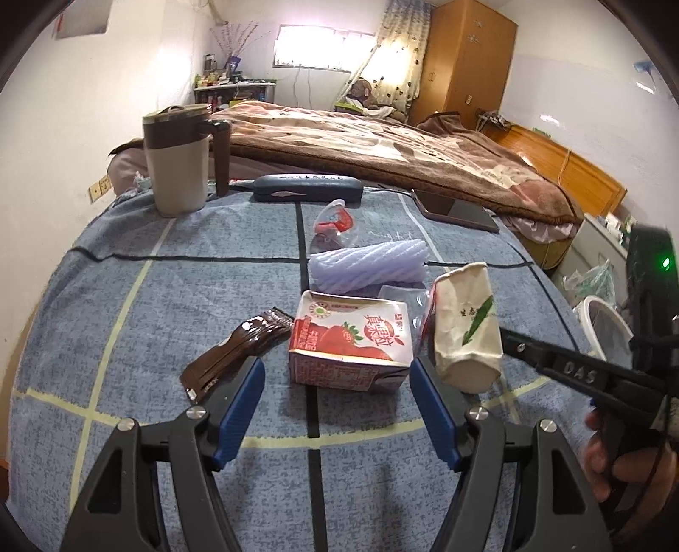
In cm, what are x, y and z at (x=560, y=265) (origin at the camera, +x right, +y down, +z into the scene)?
(98.8, -12.0, 83.3)

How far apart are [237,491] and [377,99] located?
9.398ft

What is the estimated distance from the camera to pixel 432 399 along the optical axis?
84mm

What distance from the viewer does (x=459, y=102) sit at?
5.069 feet

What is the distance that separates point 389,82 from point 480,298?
2.845 meters

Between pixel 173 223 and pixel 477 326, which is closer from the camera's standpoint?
pixel 477 326

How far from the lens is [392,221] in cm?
31.8

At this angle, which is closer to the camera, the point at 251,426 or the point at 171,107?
the point at 251,426

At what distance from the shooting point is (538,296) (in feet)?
0.852

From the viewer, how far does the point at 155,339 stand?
0.154 metres

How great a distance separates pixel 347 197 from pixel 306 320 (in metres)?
0.231

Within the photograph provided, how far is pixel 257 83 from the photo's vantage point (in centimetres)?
168.6

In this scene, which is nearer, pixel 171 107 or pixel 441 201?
pixel 171 107

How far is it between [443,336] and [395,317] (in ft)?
0.112

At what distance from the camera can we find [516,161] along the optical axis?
3.835 ft

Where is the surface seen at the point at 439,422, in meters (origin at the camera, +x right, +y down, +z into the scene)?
(0.034, 0.043, 0.074)

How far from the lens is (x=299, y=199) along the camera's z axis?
317 millimetres

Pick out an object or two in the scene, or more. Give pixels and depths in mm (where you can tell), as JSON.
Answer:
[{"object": "milk carton", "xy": [348, 344], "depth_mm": 144}, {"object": "tall orange-brown wooden wardrobe", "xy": [467, 59]}, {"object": "bright rectangular window", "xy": [324, 46]}, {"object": "crushed paper cup", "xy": [467, 331], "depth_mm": 150}]
